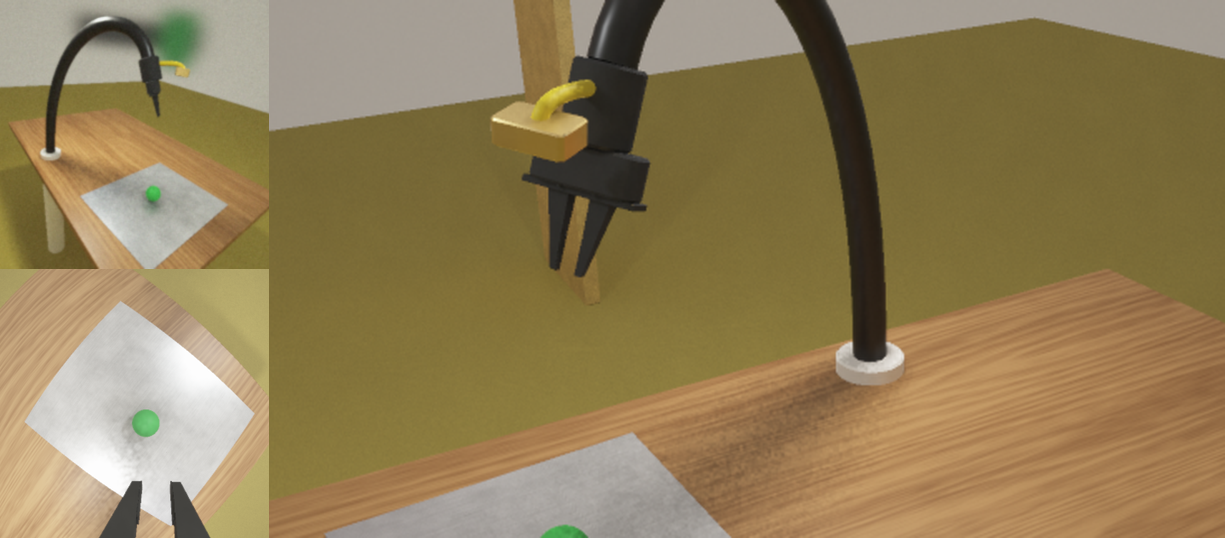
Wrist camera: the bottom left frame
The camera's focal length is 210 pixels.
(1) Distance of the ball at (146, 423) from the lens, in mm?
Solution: About 394 millimetres from the camera.
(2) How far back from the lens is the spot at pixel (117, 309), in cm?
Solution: It's roughly 45.8 centimetres from the lens.
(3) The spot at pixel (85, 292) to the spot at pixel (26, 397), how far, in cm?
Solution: approx 28.7 centimetres
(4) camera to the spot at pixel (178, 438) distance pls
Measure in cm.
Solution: Roughly 45.3 centimetres.
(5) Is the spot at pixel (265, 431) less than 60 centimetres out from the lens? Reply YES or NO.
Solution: YES
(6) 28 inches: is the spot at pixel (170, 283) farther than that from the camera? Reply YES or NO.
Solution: YES
